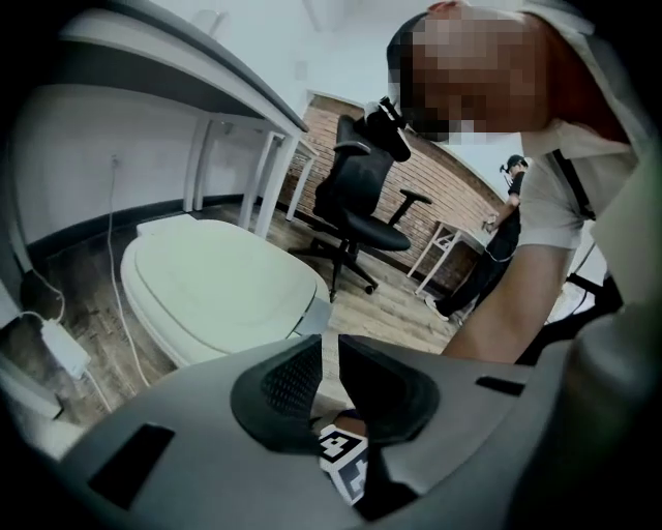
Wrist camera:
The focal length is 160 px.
Distance from camera to the surface at (411, 248) minus distance to the surface at (251, 183): what is it? In cm, please.
93.3 centimetres.

Now determine: the surface at (418, 319) or the surface at (286, 148), which is farther from the camera?
The surface at (418, 319).

Would you say the surface at (443, 336) or the surface at (411, 358) is farther from the camera?
The surface at (443, 336).

Say whether the surface at (252, 327) is located less than 10 centimetres from the camera that shot this. Return a boolean.
False

